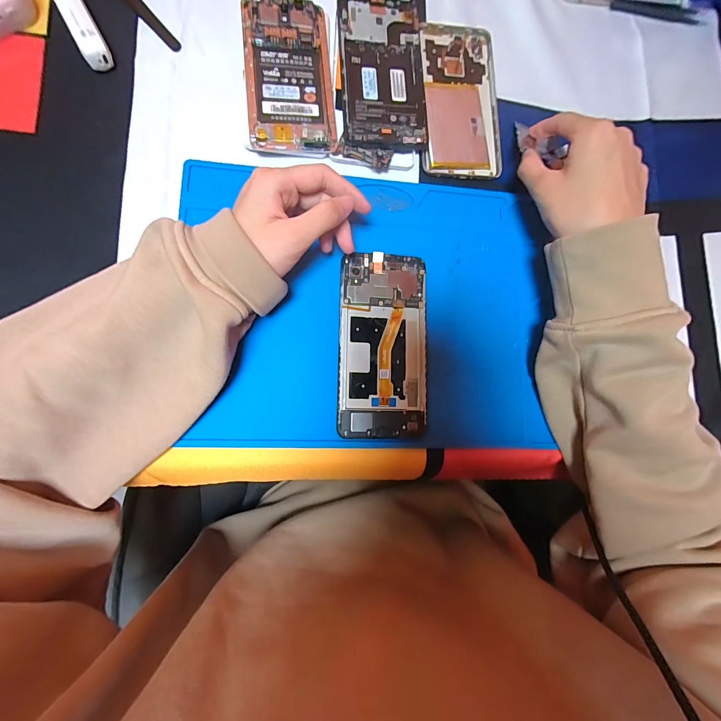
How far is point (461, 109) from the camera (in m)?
0.305
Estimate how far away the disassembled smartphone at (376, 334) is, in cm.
27.2
